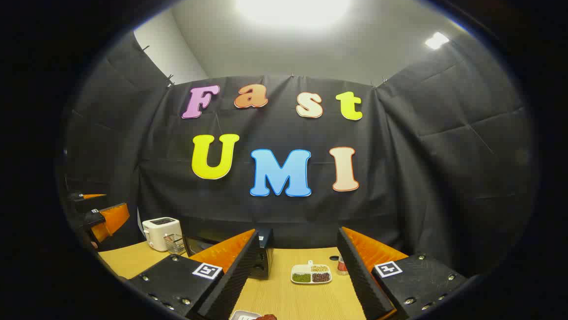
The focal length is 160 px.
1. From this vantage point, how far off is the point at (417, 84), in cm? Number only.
63.4
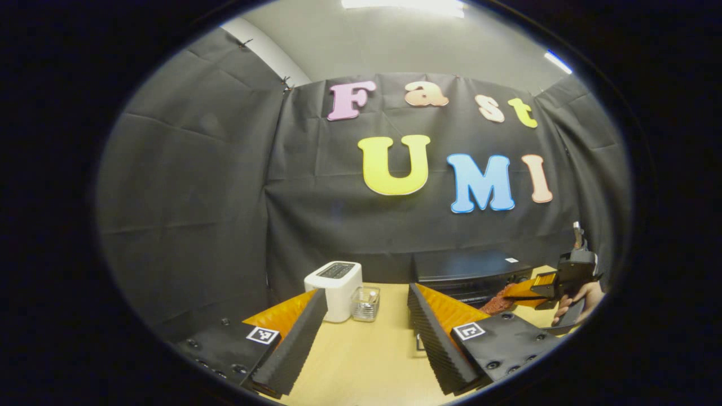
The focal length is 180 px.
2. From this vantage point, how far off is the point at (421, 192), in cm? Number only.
78.7
